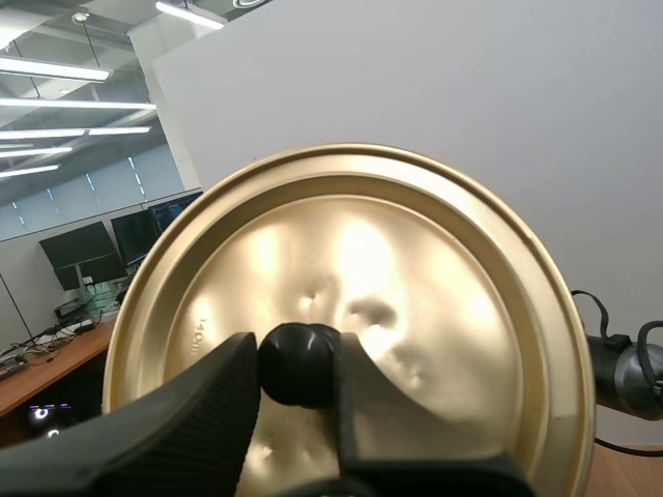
> From where the camera stands, is the spot at 18,56 or the spot at 127,128 closer?
Between the spot at 18,56 and the spot at 127,128, the one more in the foreground is the spot at 18,56.
> What's the z-distance of the spot at 317,104 from the camera? No need to be exact.
From the lens, the spot at 317,104 is about 0.60 metres away.
> Taking depth into account, what's the distance between the spot at 317,104 and the spot at 548,179? No need to be exact.
The spot at 317,104 and the spot at 548,179 sit about 0.34 metres from each other.
> What's the camera depth reading for the spot at 279,18? No need to be exact.
Relative to the camera, the spot at 279,18 sits at a depth of 0.58 metres.
> Is the spot at 61,176 out past 7 metres from the camera?
No.
> Report the depth value at the spot at 548,179. No need to be exact.
The picture puts the spot at 548,179 at a depth of 0.54 metres.
